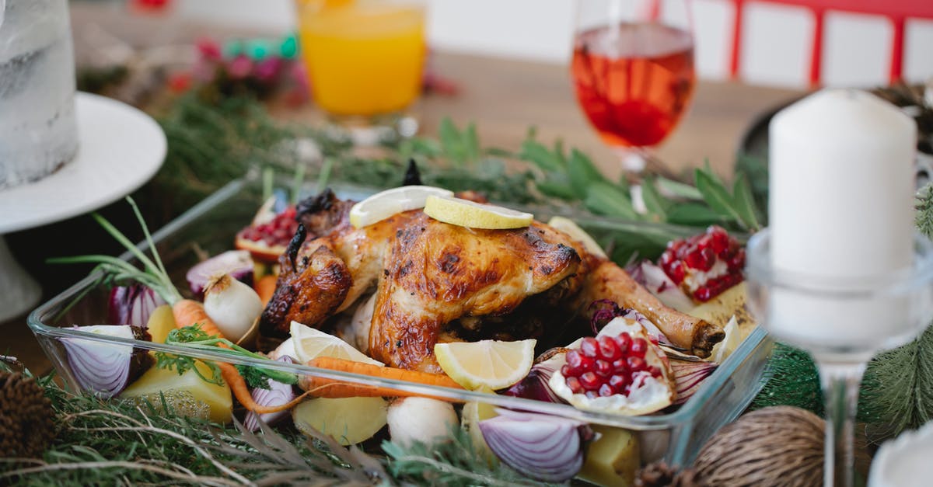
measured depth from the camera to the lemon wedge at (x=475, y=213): 78.0 centimeters
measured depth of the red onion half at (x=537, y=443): 69.1 centimeters
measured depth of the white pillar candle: 58.6 centimeters
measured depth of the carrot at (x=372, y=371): 75.3 centimeters
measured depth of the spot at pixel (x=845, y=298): 58.8 centimeters
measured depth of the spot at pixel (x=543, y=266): 77.3 centimeters
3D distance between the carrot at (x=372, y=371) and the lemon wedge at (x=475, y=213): 10.2 centimeters
